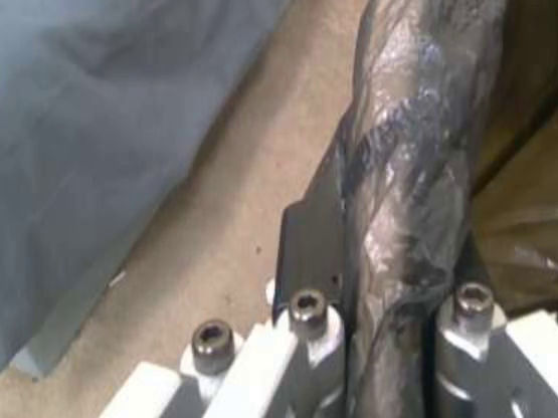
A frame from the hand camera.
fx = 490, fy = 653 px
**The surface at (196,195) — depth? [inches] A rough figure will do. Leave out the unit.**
28

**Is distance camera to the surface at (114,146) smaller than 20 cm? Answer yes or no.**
No.

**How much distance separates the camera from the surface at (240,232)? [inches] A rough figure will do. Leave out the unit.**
26

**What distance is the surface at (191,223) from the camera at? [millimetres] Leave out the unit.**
685

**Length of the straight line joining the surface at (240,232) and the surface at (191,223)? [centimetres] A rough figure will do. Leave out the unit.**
7

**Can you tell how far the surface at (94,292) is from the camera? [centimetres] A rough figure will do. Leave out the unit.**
61

